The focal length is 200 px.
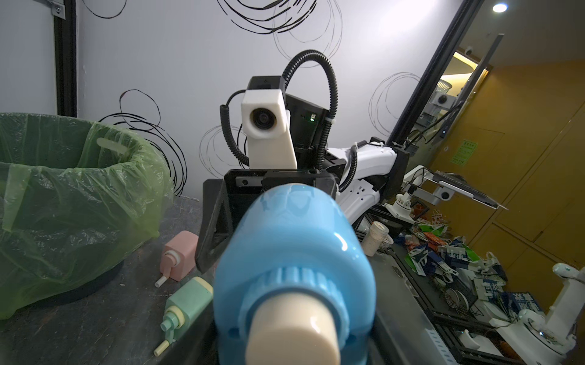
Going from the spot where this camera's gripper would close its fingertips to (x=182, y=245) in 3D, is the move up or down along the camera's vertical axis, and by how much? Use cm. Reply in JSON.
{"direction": "down", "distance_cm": 7.0}

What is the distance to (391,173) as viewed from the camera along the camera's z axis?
463mm

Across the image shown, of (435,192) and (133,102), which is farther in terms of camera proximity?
(435,192)

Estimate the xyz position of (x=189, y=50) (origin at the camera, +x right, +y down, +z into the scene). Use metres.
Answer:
(-0.295, -0.368, 0.598)

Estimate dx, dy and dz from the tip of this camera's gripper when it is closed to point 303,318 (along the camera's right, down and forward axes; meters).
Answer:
(0.003, -0.017, -0.041)

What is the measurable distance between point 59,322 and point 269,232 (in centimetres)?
47.6

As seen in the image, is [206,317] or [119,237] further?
[119,237]

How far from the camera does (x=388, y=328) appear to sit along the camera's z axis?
0.06m

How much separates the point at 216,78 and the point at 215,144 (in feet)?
0.64

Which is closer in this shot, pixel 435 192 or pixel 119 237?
pixel 119 237

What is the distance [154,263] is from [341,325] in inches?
20.86

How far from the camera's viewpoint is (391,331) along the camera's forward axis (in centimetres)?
6.1

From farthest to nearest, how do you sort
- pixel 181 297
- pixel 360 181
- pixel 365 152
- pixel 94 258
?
pixel 360 181, pixel 365 152, pixel 181 297, pixel 94 258

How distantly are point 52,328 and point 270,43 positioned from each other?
0.73 meters

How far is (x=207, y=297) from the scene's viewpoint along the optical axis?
36.0cm

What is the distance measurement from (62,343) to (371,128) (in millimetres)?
847

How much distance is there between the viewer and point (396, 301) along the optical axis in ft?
2.16

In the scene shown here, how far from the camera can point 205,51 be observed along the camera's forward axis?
60.1 centimetres

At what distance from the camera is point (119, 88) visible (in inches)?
24.58

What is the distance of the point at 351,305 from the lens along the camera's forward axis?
0.215ft

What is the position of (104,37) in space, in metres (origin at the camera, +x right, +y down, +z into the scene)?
(-0.524, -0.389, 0.575)

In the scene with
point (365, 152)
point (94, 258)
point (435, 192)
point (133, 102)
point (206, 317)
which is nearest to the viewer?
point (206, 317)

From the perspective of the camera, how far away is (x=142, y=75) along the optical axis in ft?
2.01

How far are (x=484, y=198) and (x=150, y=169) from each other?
74.8 cm

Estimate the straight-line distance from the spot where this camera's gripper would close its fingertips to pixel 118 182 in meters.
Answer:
0.31

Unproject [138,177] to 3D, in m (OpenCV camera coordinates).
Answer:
(-0.234, -0.010, 0.314)

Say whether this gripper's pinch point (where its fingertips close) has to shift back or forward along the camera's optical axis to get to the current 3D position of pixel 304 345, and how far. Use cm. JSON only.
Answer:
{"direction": "back", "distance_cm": 4.3}
